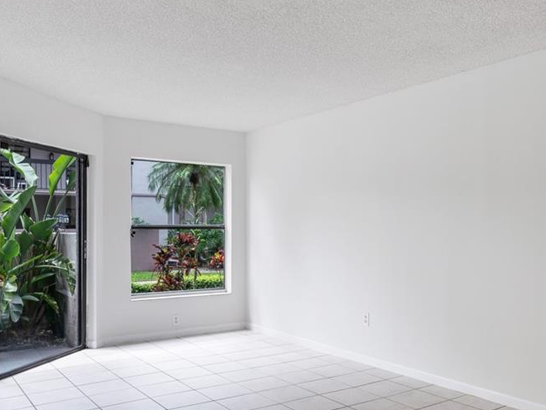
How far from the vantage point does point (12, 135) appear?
5.17 metres

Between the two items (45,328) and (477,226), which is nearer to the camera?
(477,226)

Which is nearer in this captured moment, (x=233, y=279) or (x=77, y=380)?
(x=77, y=380)

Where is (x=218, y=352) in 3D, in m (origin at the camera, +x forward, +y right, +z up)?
(5.92, -0.53, -1.55)

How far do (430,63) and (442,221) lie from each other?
1245 millimetres

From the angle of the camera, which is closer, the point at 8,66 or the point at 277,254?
the point at 8,66

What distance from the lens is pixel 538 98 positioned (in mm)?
3748

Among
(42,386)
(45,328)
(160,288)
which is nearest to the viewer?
(42,386)

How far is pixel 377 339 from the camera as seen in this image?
5.12 metres

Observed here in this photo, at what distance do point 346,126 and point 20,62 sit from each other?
2.80 metres

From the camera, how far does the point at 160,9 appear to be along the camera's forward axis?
11.2 feet

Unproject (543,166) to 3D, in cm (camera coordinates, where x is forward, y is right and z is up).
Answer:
(367, 188, 27)

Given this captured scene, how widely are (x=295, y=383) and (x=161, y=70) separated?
2735 mm

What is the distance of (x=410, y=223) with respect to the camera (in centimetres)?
479

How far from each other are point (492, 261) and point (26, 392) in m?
3.79

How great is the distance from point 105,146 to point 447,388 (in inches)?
171

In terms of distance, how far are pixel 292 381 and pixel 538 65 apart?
3.14 meters

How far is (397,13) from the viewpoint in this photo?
3.30m

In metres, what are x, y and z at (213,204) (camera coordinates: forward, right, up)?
(7.37, -0.69, -0.01)

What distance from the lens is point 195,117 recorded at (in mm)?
6459

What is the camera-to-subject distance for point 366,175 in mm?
5317

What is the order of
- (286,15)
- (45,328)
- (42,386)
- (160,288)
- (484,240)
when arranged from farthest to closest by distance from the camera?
(160,288) → (45,328) → (42,386) → (484,240) → (286,15)

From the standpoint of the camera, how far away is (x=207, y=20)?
3547mm
